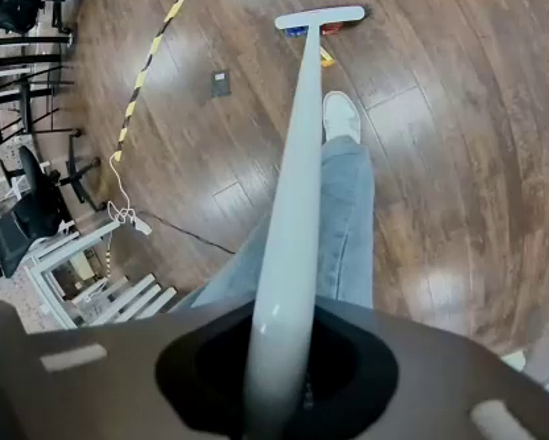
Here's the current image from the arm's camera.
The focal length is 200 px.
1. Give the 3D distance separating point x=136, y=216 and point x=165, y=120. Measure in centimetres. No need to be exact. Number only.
75
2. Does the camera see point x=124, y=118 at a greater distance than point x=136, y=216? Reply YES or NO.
NO
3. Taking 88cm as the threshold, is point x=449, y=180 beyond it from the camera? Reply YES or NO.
NO
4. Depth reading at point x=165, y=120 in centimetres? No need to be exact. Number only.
75
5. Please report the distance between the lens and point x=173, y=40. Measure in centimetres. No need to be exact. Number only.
56
